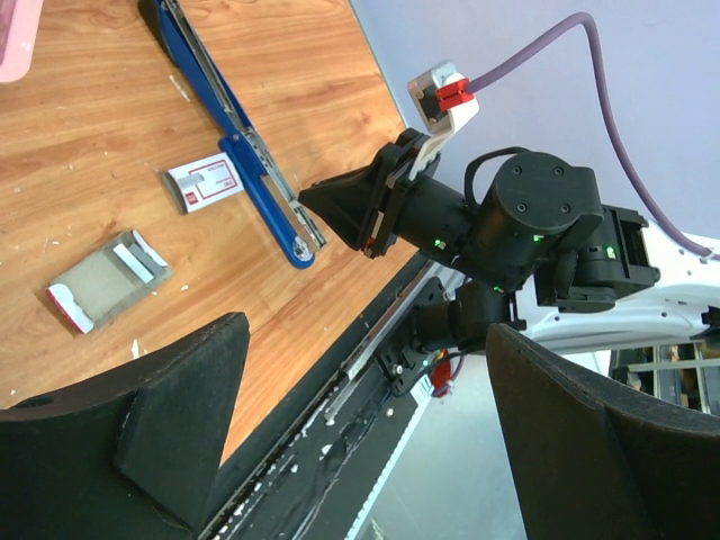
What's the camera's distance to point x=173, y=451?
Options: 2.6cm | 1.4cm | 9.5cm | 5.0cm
9.5cm
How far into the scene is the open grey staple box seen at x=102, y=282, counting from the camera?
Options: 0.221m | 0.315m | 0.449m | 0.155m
0.315m
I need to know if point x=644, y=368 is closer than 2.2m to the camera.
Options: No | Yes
No
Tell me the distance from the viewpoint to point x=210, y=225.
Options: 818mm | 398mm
398mm
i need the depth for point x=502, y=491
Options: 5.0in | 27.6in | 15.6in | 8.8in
27.6in
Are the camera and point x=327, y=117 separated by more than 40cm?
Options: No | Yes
Yes
